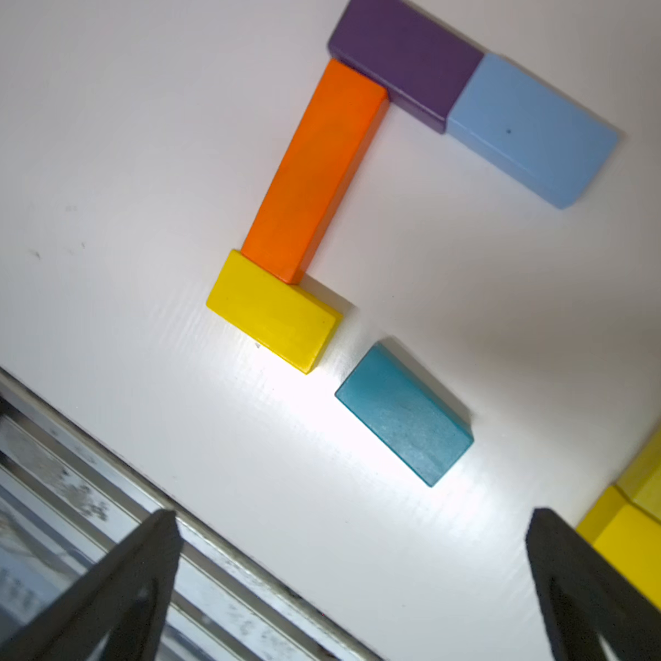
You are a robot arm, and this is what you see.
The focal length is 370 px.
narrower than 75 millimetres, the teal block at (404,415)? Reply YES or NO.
YES
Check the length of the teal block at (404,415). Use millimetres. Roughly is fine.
59 millimetres
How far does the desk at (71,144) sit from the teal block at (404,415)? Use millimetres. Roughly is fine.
220 millimetres
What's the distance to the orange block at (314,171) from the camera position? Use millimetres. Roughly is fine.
167 millimetres
